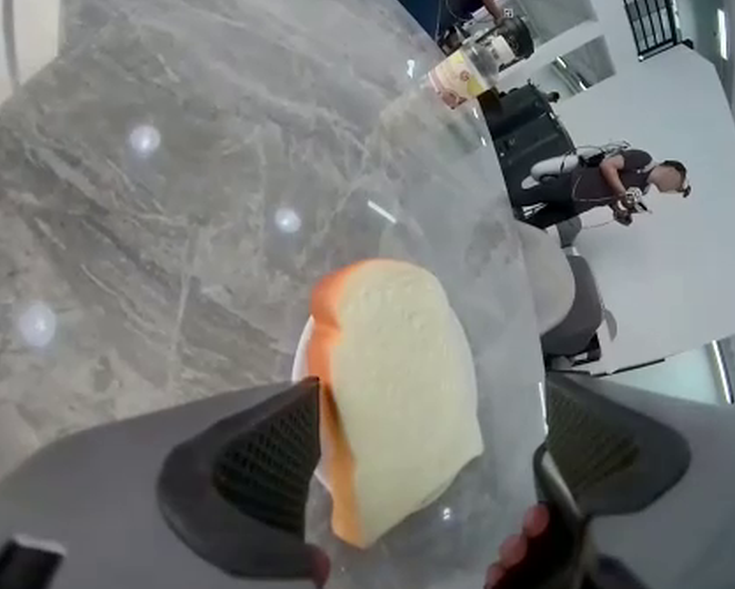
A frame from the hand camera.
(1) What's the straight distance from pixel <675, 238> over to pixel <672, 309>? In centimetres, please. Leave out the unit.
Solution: 71.1
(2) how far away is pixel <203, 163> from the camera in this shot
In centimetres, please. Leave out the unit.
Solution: 12.1
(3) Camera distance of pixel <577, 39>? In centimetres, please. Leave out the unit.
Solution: 181.5
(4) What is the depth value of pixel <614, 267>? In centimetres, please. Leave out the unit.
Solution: 190.8
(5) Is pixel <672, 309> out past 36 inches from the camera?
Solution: Yes.
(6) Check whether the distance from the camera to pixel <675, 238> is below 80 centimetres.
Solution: No.
